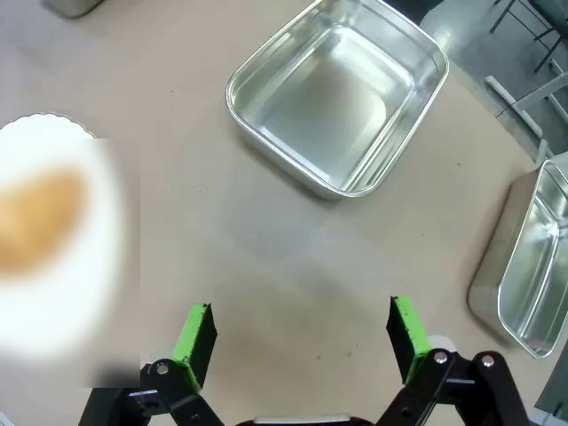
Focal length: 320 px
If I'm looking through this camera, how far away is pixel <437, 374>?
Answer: Somewhere near 8.9 centimetres.
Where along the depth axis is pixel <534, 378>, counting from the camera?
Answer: Around 26.6 centimetres.
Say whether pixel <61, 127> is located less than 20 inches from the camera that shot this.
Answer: yes
